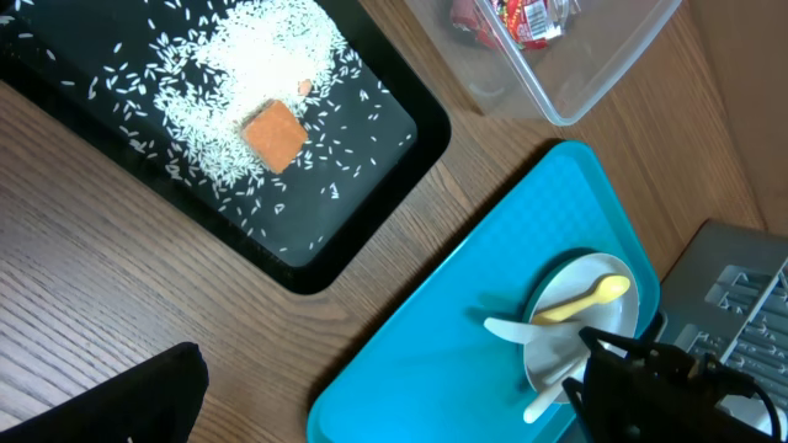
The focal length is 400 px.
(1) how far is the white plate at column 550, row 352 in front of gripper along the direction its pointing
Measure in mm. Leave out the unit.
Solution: 287
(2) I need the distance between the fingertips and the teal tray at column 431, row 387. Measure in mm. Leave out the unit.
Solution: 350
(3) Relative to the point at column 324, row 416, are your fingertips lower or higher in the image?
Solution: Higher.
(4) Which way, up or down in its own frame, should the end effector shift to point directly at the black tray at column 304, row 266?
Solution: down
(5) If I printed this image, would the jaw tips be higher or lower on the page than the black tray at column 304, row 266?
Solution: Lower.
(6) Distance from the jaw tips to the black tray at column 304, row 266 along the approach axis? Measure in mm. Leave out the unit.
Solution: 214
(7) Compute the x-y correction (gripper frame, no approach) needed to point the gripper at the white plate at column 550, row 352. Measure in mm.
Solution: right by 185, down by 275
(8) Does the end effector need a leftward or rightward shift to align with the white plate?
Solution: right
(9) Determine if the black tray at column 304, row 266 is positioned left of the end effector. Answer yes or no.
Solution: Yes.
